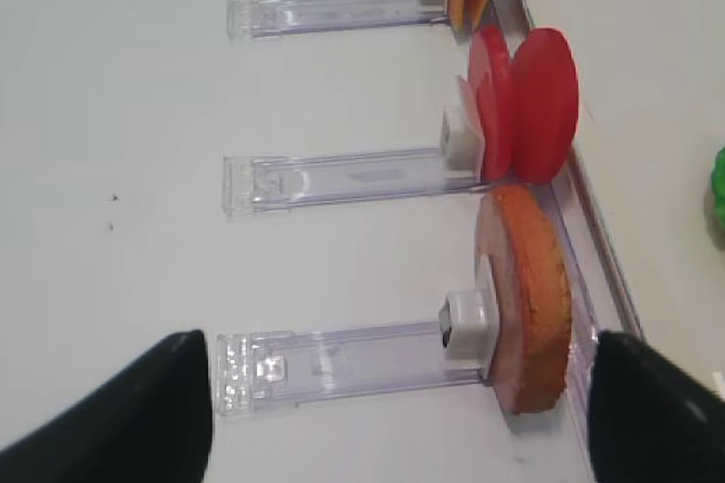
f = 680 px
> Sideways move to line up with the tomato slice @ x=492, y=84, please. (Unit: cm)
Right: 5.0 cm
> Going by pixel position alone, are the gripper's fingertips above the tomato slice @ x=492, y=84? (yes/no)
No
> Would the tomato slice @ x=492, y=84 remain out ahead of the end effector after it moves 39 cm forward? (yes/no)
No
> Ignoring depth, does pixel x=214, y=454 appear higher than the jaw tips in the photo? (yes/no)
No
